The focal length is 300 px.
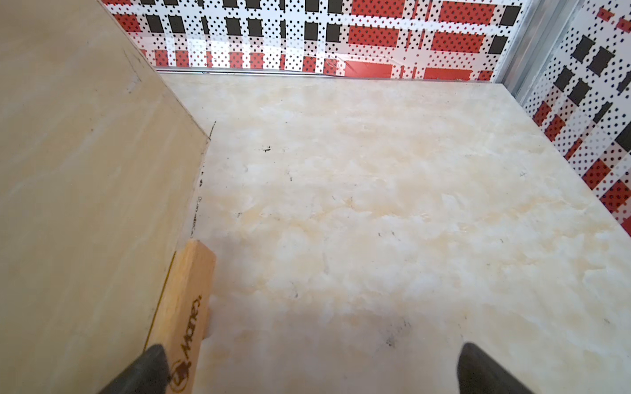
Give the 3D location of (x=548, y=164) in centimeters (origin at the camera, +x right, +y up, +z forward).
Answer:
(22.9, 3.0, 29.8)

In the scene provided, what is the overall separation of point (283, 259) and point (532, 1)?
43.3 centimetres

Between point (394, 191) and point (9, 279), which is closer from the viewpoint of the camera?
point (9, 279)

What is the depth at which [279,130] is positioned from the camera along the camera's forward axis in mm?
317

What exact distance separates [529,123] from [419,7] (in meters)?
0.19

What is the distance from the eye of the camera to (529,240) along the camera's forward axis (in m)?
0.24

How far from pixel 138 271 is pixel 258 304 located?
0.08m

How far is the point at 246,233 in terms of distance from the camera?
0.23 metres

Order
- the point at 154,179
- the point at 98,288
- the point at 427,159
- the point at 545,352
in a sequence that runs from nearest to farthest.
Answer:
1. the point at 98,288
2. the point at 154,179
3. the point at 545,352
4. the point at 427,159

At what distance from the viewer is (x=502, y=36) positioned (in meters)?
0.41

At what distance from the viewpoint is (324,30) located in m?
0.42

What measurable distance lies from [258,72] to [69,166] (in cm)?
36.2

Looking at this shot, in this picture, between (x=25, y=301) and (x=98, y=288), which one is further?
(x=98, y=288)

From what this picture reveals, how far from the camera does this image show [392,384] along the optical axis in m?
0.17

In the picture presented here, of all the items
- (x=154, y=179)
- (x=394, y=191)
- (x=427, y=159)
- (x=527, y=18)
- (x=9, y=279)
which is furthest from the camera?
(x=527, y=18)

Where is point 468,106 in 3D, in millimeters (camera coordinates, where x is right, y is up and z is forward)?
(184, 103, 364)

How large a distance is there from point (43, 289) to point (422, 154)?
0.954 ft

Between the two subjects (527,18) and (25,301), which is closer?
(25,301)

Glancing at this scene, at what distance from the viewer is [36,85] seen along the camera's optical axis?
11.0cm

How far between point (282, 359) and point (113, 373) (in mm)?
88

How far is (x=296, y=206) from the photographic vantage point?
248mm

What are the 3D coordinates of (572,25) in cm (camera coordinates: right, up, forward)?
(30.6, 19.1, 36.0)

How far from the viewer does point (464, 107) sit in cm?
36.2
